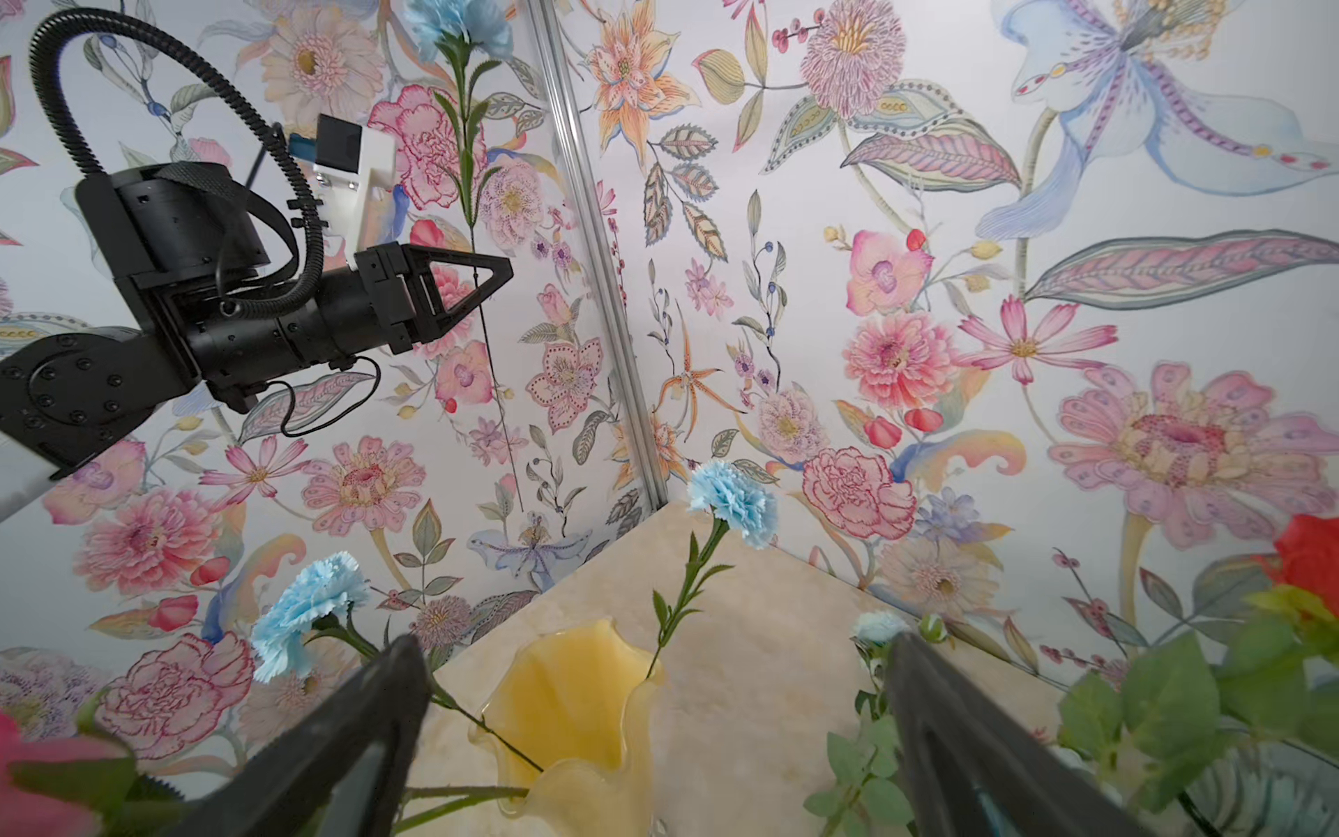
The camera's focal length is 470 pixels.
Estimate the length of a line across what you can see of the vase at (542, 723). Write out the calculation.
True size ≈ 13.0 cm
Opposite edges: (484, 719), (648, 732)
Apparent size = sqrt((648 - 484)^2 + (732 - 719)^2) = 165 px
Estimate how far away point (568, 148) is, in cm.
78.6
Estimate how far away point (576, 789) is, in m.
0.313
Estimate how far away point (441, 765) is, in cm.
59.0
